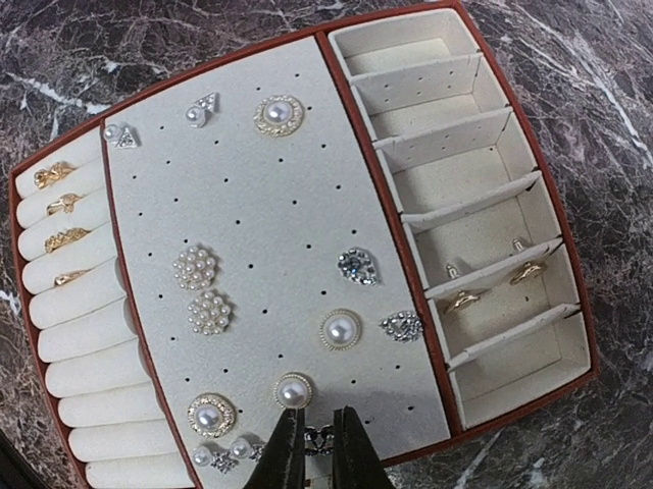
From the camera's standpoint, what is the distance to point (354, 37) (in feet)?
0.380

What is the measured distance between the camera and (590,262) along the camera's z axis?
0.119 m

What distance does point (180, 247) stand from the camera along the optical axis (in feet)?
0.356

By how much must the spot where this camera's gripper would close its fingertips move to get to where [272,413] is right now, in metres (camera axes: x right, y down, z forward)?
(-0.014, 0.001, 0.007)

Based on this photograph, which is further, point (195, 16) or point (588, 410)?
point (195, 16)

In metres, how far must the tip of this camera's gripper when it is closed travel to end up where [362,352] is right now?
0.025

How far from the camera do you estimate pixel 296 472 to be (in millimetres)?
63

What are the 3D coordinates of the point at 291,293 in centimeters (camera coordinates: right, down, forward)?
(-0.8, 1.5, 10.5)

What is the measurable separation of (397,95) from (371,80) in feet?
0.044

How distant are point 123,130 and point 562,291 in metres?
0.173

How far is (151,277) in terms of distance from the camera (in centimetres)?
10.8

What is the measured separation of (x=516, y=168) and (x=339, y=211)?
0.071 metres

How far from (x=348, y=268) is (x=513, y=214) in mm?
69

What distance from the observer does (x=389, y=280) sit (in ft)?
0.336

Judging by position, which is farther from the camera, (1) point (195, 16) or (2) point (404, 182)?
(1) point (195, 16)

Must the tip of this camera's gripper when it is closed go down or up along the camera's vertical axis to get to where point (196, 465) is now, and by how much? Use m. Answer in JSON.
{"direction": "down", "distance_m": 0.025}

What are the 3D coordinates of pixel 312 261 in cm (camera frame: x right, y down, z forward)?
(-0.1, 0.5, 10.5)

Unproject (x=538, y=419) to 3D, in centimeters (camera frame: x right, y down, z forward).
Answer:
(9.3, 7.3, 11.4)

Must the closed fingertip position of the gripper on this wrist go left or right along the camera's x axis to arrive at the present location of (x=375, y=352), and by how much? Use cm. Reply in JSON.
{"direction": "right", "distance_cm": 1.7}

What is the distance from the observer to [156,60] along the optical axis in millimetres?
142

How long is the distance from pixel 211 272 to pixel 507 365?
11.0cm

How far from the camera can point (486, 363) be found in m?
0.112

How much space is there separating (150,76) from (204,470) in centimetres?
16.9

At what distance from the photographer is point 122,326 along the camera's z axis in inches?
4.34
